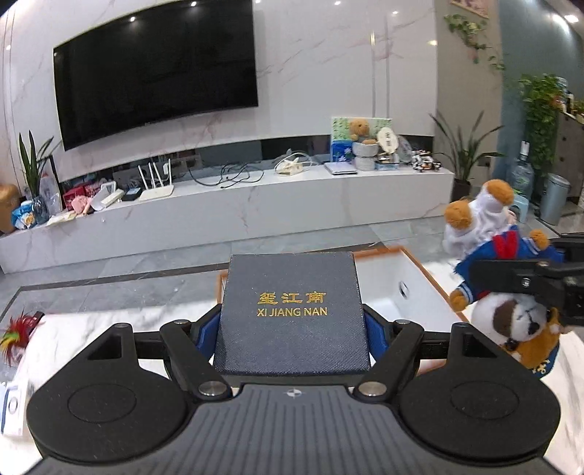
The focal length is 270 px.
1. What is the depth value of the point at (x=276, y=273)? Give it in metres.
0.144 metres.
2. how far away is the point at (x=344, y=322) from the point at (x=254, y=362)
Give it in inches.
1.8 inches.
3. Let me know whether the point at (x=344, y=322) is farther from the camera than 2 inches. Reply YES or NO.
YES.
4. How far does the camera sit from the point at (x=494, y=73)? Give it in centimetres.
82.3 centimetres.
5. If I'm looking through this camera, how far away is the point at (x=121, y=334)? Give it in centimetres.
8.2 centimetres.
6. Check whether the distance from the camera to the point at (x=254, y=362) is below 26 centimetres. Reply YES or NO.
YES.
